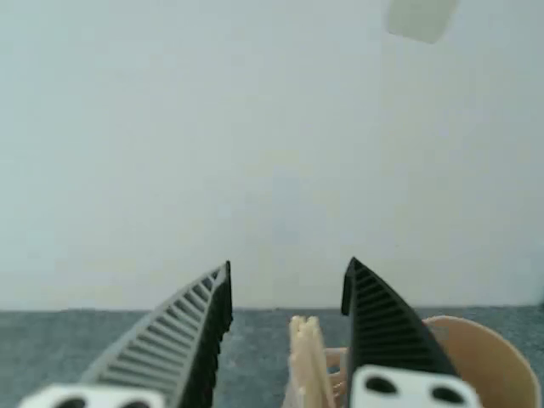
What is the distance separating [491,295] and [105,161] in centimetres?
54.0

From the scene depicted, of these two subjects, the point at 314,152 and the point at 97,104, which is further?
the point at 314,152

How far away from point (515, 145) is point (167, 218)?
0.377 m

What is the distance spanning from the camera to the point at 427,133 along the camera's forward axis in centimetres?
38.7

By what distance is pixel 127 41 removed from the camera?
29.5 centimetres

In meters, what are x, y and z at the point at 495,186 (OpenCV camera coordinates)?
(0.256, -0.021, 0.440)

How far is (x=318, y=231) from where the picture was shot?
0.439 meters

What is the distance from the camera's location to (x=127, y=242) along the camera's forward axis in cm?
40.5

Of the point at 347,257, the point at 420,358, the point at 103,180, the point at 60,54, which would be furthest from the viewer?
the point at 347,257

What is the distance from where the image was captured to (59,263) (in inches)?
16.03

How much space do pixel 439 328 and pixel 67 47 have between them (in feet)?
1.110

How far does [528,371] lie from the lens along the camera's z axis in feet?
0.776

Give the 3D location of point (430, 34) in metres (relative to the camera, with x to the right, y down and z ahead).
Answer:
(0.138, -0.147, 0.333)

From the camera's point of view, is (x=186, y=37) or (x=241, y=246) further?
(x=241, y=246)

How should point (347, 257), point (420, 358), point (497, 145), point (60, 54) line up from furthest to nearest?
point (347, 257), point (497, 145), point (60, 54), point (420, 358)

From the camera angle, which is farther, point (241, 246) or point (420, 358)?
point (241, 246)

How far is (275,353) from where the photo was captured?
431 millimetres

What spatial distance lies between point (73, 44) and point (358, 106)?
24.2 cm

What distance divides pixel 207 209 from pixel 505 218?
360mm

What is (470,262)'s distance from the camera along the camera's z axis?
509mm

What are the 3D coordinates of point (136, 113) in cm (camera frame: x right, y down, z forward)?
(-11.4, -7.8, 32.7)

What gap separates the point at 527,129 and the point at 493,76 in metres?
0.083

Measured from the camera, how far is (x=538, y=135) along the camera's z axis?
16.15 inches
